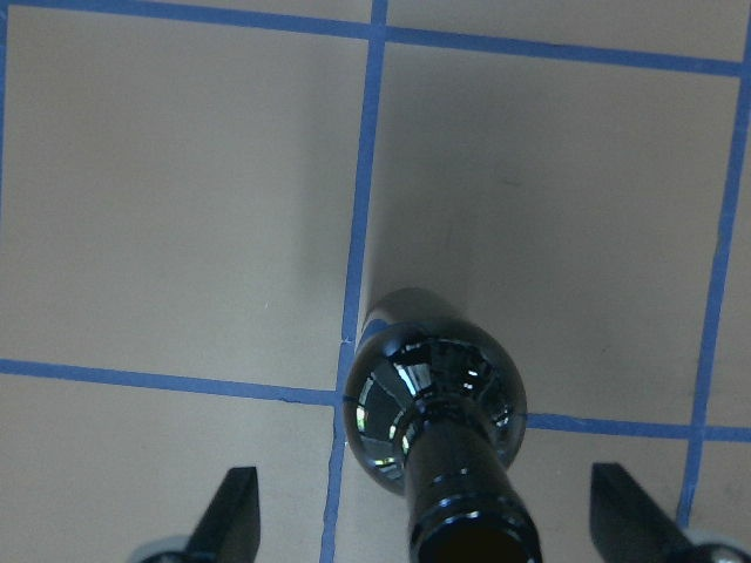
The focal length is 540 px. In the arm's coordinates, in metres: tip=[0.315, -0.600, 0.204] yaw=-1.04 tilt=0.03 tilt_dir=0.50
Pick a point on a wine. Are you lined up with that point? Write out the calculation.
Wine: at (428, 393)
Where the gripper would land: (420, 478)
Offset right in the picture ≈ 0.005 m
Offset up in the picture ≈ 0.017 m
Picture right, in the arm's axes = (cos(yaw), sin(yaw)) = (cos(-1.04), sin(-1.04)) = (0.506, -0.862)
Picture up, in the arm's axes = (-sin(yaw), cos(yaw)) = (0.862, 0.506)
Move = offset right · picture right + offset up · picture up = 0.005 · (0.506, -0.862) + 0.017 · (0.862, 0.506) = (0.017, 0.004) m
Target = tip + move = (0.315, -0.600) + (0.017, 0.004) = (0.332, -0.596) m
Distance to move = √(0.017² + 0.004²) = 0.017 m
Lined up (within 0.02 m)? 0.017 < 0.02, so yes
